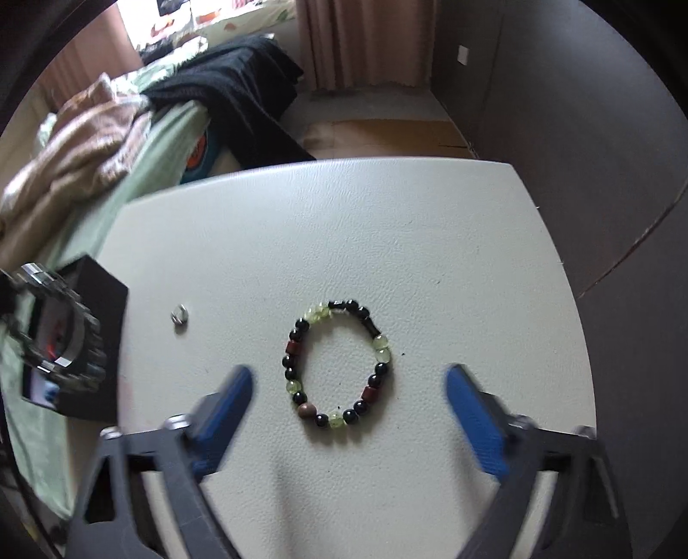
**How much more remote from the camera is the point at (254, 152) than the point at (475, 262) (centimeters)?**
43.5

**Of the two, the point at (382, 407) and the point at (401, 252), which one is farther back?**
point at (401, 252)

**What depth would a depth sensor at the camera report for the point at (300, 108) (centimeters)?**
109.5

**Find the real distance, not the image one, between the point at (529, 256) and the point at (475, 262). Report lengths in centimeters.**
4.6

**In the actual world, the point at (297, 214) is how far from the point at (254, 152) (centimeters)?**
55.5

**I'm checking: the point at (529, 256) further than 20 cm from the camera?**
No

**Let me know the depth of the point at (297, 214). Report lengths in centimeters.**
18.2

